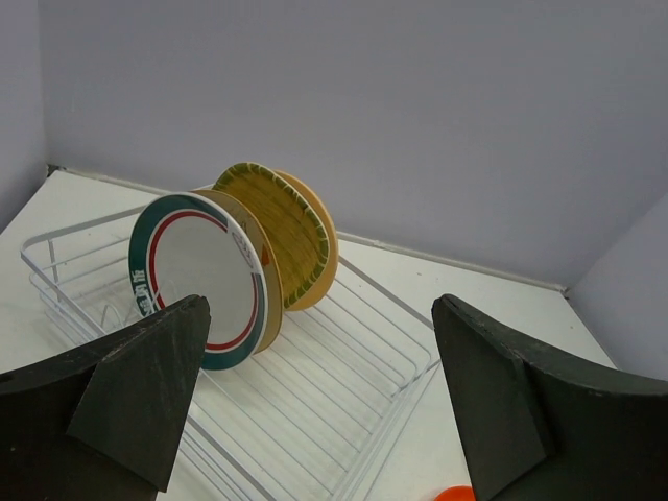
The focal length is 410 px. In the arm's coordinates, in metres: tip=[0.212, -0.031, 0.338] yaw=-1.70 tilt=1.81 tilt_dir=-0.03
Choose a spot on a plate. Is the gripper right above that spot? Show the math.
Plate: at (189, 247)
Where the gripper would land: below the image
Gap right in the image ≈ -0.090 m
Gap up in the image ≈ 0.247 m
Image right, in the arm's axes = (cos(yaw), sin(yaw)) = (cos(-1.70), sin(-1.70)) = (-0.129, -0.992)
Image up, in the arm's axes = (-sin(yaw), cos(yaw)) = (0.992, -0.129)
Move = gap right × image right + gap up × image up = -0.090 × (-0.129, -0.992) + 0.247 × (0.992, -0.129) = (0.257, 0.057) m
New position = tip + move = (0.212, -0.031) + (0.257, 0.057) = (0.469, 0.026) m
Length of the move = √(0.257² + 0.057²) = 0.263 m
Lined up (within 0.02 m)? 0.263 ≥ 0.02, so no
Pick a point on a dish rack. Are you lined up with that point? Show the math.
Dish rack: at (300, 423)
Where the gripper would land: below the image
Gap right in the image ≈ 0.084 m
Gap up in the image ≈ 0.159 m
Image right, in the arm's axes = (cos(yaw), sin(yaw)) = (cos(-1.70), sin(-1.70)) = (-0.129, -0.992)
Image up, in the arm's axes = (-sin(yaw), cos(yaw)) = (0.992, -0.129)
Move = gap right × image right + gap up × image up = 0.084 × (-0.129, -0.992) + 0.159 × (0.992, -0.129) = (0.147, -0.104) m
New position = tip + move = (0.212, -0.031) + (0.147, -0.104) = (0.359, -0.135) m
Length of the move = √(0.147² + (-0.104)²) = 0.180 m
Lined up (within 0.02 m)? 0.180 ≥ 0.02, so no
